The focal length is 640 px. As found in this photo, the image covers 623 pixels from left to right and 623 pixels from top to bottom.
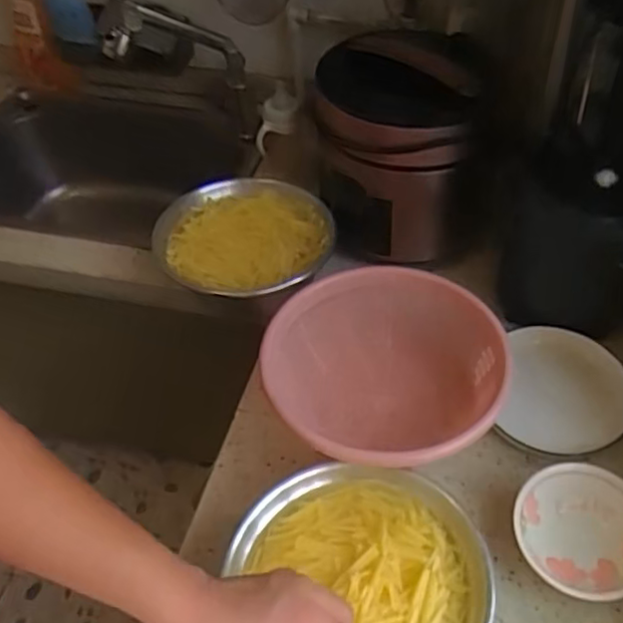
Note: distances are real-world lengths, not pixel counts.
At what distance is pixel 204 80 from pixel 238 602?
1.016 meters

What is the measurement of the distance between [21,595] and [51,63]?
1.105 m

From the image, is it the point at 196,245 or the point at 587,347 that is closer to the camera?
the point at 587,347

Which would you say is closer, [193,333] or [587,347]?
[587,347]

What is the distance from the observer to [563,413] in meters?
0.887

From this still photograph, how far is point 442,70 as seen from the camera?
863 millimetres

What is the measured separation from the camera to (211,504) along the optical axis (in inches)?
29.41

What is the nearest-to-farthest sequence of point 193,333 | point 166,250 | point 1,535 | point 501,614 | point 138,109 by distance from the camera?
point 1,535 → point 501,614 → point 166,250 → point 193,333 → point 138,109

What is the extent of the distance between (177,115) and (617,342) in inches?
36.43

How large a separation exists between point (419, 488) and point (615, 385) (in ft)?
1.206

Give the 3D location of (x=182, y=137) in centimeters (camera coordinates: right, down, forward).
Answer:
(-24.9, -34.2, 134.5)

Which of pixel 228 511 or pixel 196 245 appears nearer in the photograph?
pixel 228 511

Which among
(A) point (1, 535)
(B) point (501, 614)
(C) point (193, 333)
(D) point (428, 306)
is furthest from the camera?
(C) point (193, 333)

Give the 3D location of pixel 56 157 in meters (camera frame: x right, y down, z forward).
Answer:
(-0.516, -0.310, 1.420)

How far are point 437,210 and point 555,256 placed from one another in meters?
0.177

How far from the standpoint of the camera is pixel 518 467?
749mm

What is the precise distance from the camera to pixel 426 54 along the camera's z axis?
2.892 feet

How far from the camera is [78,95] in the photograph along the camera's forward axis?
54.07 inches

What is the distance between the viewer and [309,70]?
122.2 cm

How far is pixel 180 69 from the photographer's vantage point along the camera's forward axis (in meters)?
1.213

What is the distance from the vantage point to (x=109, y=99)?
1364 mm

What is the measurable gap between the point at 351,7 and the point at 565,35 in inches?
20.74

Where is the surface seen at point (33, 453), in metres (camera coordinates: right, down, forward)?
(-0.184, 0.096, 0.448)
